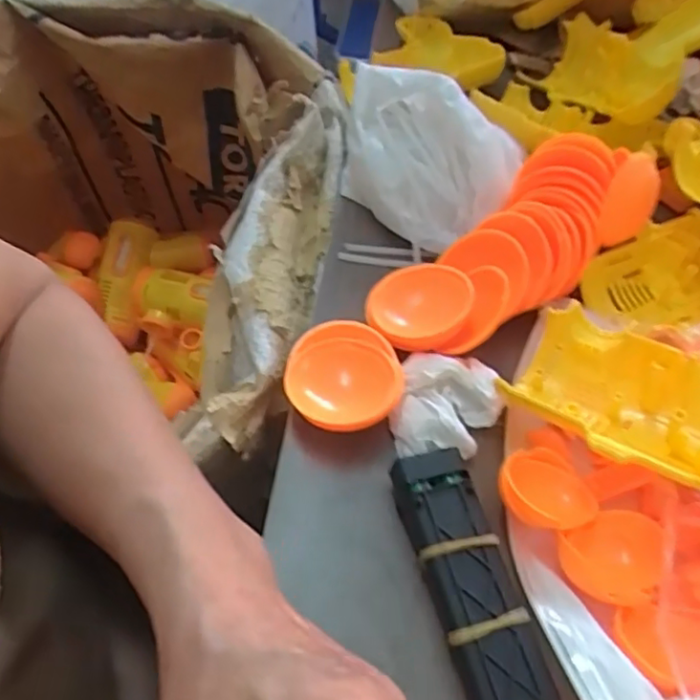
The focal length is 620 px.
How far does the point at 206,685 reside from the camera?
0.597 feet

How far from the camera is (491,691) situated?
23.1 cm

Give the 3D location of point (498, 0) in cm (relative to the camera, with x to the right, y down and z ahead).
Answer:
(13.2, -30.9, 54.9)

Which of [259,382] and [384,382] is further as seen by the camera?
[259,382]

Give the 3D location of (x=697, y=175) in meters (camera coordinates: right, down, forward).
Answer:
(0.214, -0.107, 0.382)

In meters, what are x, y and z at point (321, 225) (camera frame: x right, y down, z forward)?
(-0.019, -0.085, 0.423)

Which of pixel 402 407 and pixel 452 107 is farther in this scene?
pixel 452 107

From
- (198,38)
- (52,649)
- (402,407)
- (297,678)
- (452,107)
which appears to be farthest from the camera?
(198,38)

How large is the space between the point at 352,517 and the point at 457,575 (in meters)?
0.056

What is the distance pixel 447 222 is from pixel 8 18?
16.19 inches

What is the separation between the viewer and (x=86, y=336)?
0.284 metres

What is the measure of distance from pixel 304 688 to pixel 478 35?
1.807 ft

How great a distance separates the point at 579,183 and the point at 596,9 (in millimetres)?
272

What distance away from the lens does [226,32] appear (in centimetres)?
50.6

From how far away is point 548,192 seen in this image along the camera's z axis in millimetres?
369

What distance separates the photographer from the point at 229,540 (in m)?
0.226

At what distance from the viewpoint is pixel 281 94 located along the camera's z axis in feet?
1.537

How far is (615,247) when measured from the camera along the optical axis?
0.368 m

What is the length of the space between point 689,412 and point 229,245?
0.892ft

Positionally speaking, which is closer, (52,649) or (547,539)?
(52,649)

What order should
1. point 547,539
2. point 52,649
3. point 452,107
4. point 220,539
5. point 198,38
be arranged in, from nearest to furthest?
point 220,539
point 52,649
point 547,539
point 452,107
point 198,38

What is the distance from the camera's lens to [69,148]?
619 millimetres

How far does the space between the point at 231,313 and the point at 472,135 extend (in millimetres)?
178
